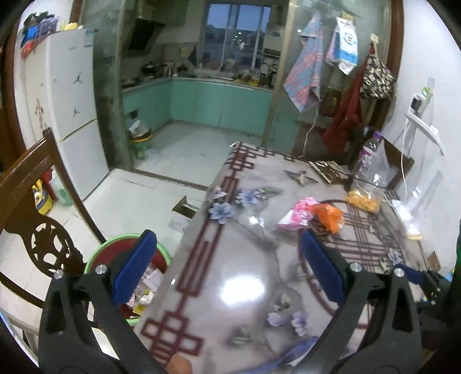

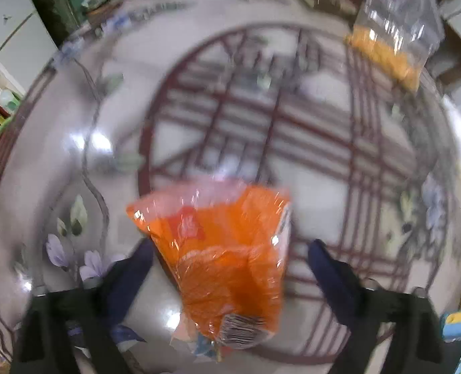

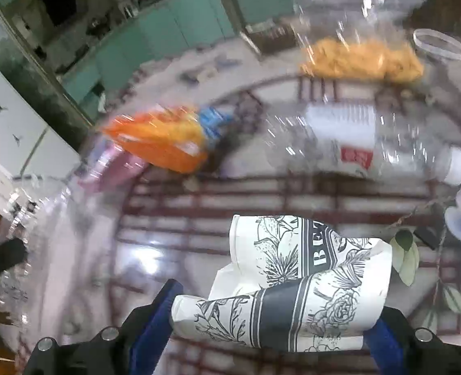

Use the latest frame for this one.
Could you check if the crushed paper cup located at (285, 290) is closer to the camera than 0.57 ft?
yep
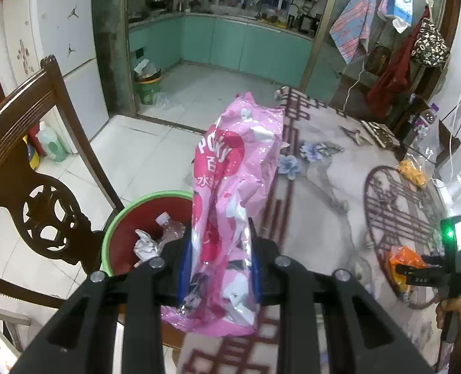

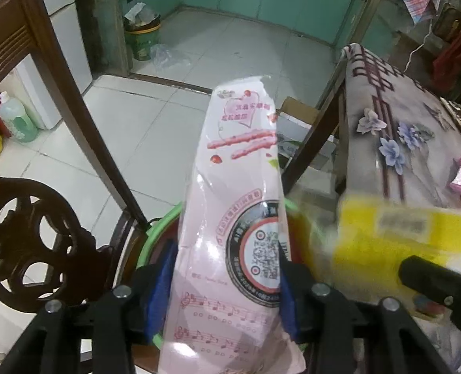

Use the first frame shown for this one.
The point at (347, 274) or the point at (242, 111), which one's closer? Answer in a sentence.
Depth-wise, of the point at (242, 111) and the point at (347, 274), the nearer is the point at (347, 274).
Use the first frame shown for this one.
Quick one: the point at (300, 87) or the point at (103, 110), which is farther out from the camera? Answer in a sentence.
Comparing how far the point at (103, 110) and the point at (300, 87) are from the camera, the farther is the point at (103, 110).
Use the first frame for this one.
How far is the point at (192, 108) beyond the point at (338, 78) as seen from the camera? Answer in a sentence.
Taking the point at (338, 78) as the reference, the point at (192, 108) is farther away by 5.7 ft.
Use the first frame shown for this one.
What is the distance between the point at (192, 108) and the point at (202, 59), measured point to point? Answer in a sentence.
The vector from the point at (192, 108) to the point at (202, 59) has a length of 3.2 ft.
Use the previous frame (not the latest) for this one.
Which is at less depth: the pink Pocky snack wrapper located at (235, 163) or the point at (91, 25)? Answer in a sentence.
Measured from the camera, the closer of the pink Pocky snack wrapper located at (235, 163) and the point at (91, 25) is the pink Pocky snack wrapper located at (235, 163).
